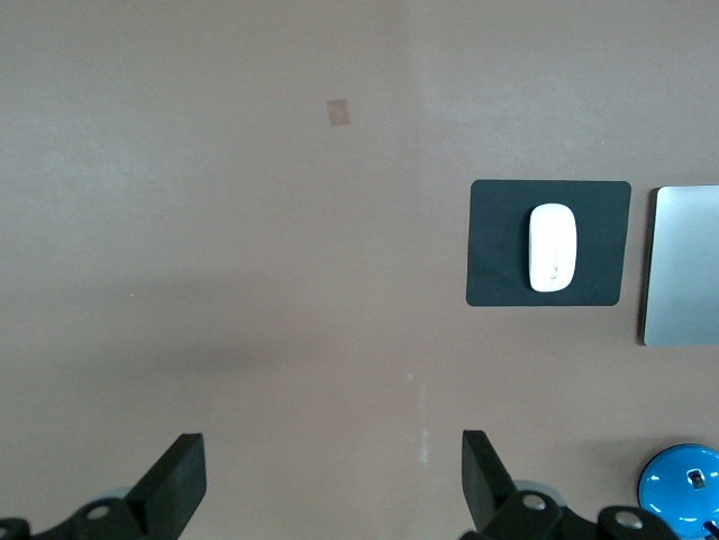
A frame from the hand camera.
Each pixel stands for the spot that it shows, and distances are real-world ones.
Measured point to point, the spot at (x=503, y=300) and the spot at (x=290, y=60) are 0.400 m apart.
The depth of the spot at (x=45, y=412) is 0.582 m.
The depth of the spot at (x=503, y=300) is 0.573 m.
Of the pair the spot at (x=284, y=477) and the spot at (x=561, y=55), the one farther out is the spot at (x=284, y=477).
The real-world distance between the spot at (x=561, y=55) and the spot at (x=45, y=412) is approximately 0.805 m.
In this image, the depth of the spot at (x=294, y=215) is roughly 0.544 m.
